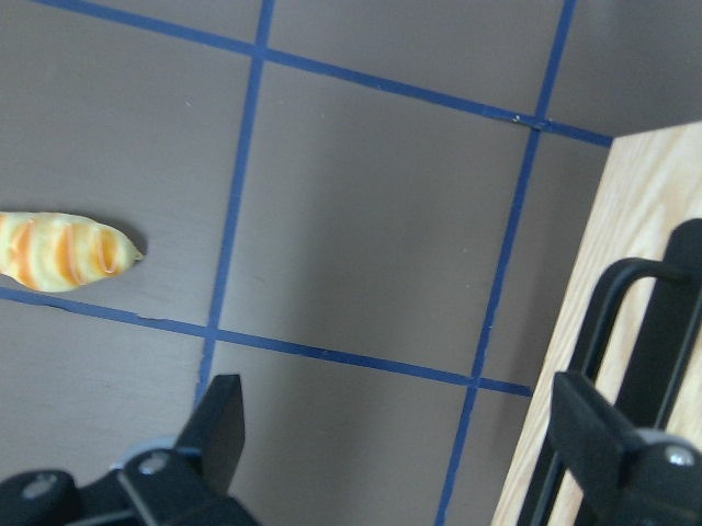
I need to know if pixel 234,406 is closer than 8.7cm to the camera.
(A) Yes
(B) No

B

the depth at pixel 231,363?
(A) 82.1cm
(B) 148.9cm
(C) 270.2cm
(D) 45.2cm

D

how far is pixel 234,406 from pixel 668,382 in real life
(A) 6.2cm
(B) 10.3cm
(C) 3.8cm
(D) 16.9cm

D

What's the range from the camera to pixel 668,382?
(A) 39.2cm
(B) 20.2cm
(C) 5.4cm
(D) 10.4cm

B

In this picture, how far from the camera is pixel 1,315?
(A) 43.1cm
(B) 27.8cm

A

